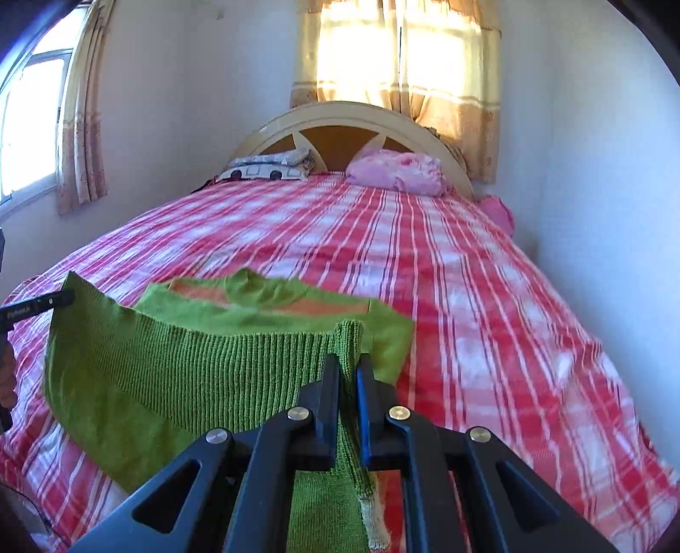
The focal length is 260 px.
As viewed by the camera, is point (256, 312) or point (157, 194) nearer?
point (256, 312)

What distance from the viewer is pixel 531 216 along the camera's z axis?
1.602 meters

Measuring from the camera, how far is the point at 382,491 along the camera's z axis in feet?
0.499

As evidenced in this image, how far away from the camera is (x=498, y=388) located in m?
0.248

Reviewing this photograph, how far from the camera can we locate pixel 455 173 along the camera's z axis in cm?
155.0

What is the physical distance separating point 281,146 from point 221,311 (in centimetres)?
175.8

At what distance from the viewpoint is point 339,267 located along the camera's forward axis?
0.510 metres

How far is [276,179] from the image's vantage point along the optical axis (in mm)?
1522

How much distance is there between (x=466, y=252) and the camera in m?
0.601

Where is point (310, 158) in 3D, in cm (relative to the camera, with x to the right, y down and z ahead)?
(-20.9, -83.0, 170.7)

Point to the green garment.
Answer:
(169, 376)

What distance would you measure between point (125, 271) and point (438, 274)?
2.323 feet

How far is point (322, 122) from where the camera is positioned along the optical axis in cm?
161.6

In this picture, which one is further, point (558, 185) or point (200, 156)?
point (200, 156)

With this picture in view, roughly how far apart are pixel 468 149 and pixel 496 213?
1.658ft

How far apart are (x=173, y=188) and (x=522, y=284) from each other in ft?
8.061

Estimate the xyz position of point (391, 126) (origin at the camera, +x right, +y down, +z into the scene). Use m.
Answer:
(0.335, -1.004, 1.533)

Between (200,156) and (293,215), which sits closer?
(293,215)
